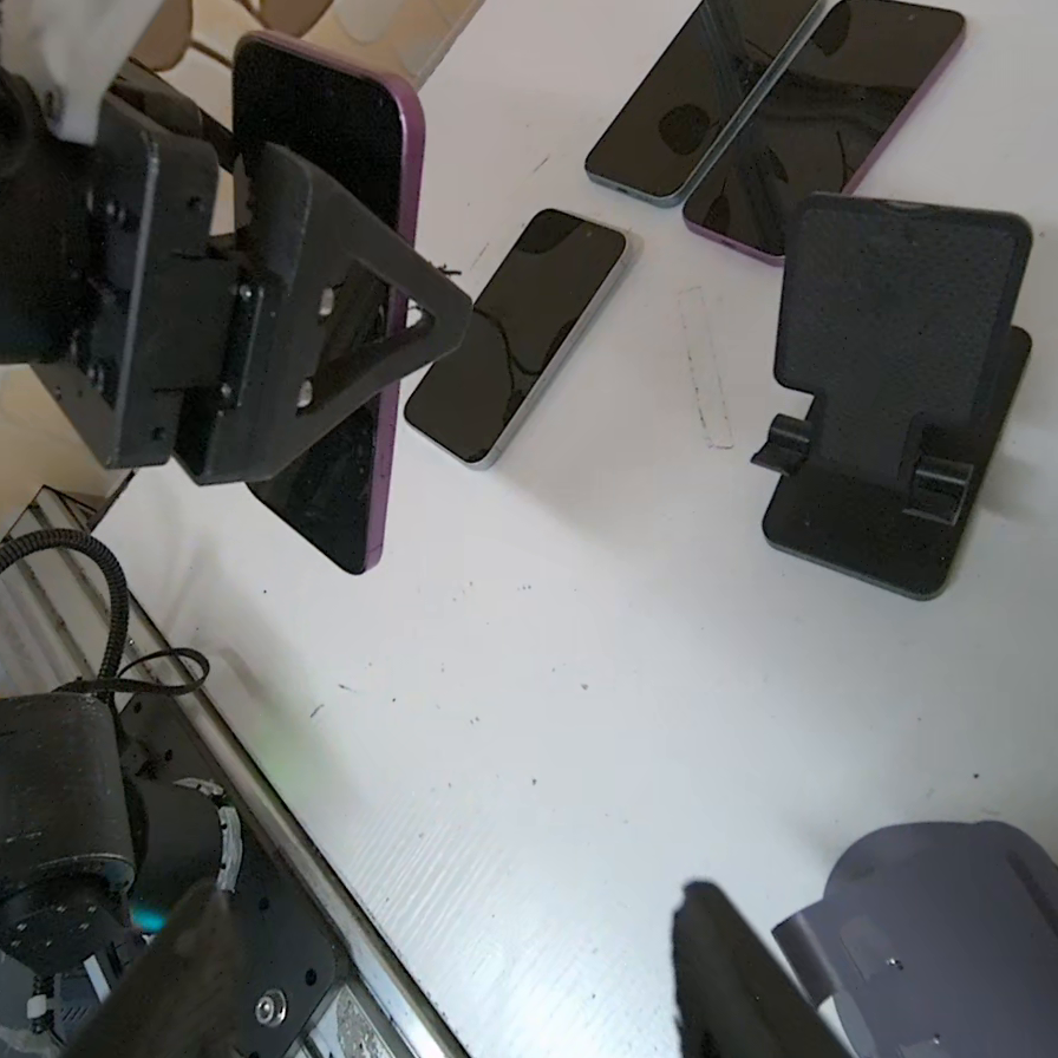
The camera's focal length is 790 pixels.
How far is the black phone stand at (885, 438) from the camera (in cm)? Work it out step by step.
Actual size ~ 13.7 cm
Opposite edges: (863, 579), (923, 206)
Apparent size = sqrt((923 - 863)**2 + (579 - 206)**2) = 378 px
Distance = focal length * actual size / apparent size = 790 * 13.7 / 378 = 28.6 cm
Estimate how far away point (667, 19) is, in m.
0.491
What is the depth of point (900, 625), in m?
0.307
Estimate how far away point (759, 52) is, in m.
0.438
